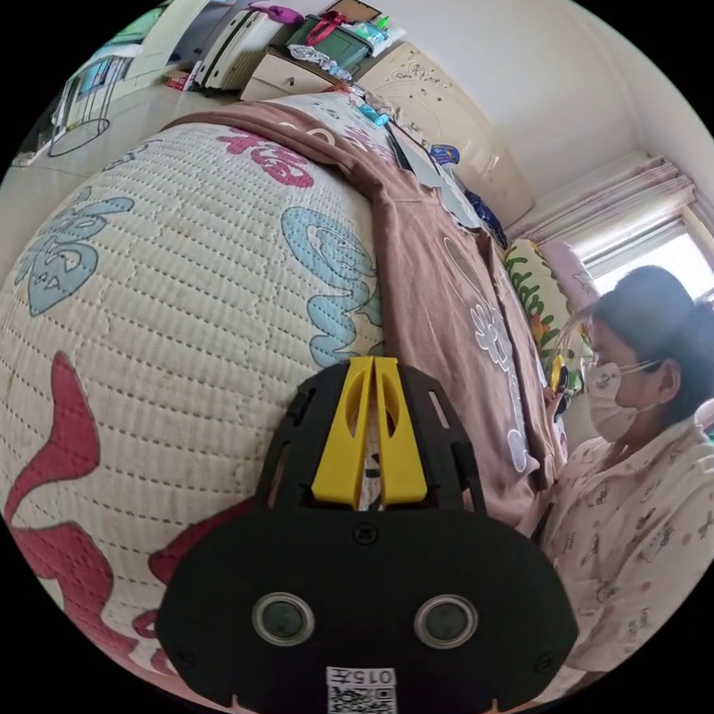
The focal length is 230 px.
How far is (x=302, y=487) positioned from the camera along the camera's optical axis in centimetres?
6.4

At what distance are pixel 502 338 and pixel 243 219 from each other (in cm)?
46.5

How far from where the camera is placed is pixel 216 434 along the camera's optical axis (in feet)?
0.28

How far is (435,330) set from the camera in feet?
0.79

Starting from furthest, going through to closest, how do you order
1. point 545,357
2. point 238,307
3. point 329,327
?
point 545,357 → point 329,327 → point 238,307

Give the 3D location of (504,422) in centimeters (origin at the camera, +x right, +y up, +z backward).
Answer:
(20.7, -9.5, -27.4)

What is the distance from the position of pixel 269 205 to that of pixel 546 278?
1.60 metres

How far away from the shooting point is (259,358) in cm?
11.4

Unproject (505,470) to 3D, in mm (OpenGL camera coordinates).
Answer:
(186, -145, -232)

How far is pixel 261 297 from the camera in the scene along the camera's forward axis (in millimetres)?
127

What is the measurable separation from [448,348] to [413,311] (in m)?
0.06

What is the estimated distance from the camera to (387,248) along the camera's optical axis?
9.17 inches

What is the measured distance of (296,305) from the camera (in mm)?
144

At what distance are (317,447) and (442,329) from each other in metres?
0.21

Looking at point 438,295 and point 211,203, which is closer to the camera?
point 211,203

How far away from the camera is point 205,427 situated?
0.277ft

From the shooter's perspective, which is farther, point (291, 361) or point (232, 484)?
point (291, 361)

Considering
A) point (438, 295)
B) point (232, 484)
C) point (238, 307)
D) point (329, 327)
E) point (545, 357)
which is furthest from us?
point (545, 357)

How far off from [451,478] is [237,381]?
99mm

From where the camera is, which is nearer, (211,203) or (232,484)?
(232,484)

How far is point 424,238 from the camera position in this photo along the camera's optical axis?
0.31m

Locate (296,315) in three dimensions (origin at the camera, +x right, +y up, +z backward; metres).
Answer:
(-0.039, 0.026, -0.142)

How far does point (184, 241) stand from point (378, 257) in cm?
18.5
